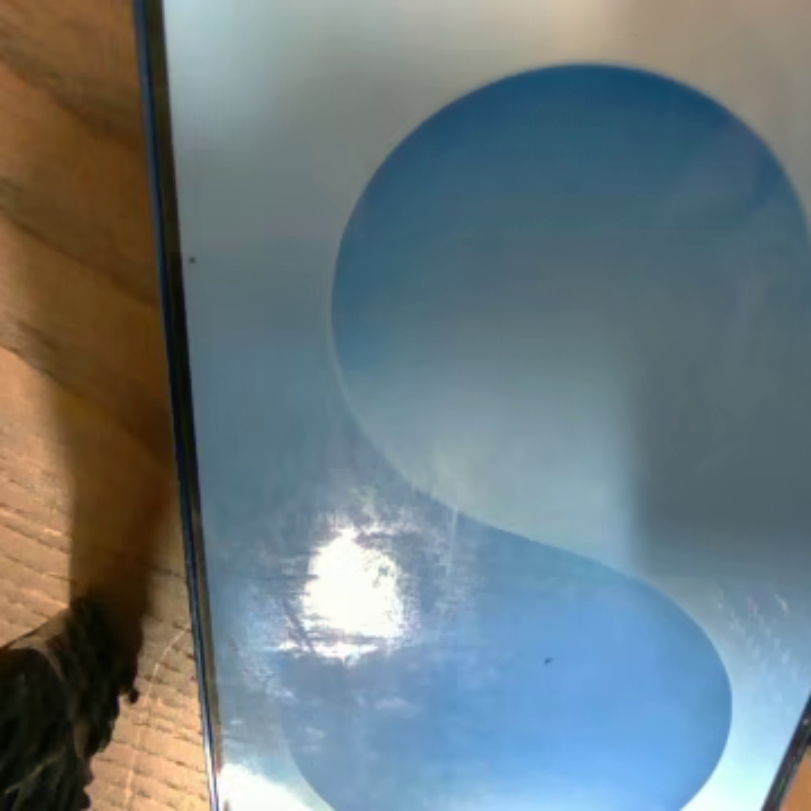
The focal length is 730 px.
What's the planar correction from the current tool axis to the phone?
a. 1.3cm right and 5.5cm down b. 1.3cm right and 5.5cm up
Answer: b. 1.3cm right and 5.5cm up
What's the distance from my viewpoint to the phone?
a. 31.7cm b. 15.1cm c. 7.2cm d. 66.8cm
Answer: c. 7.2cm
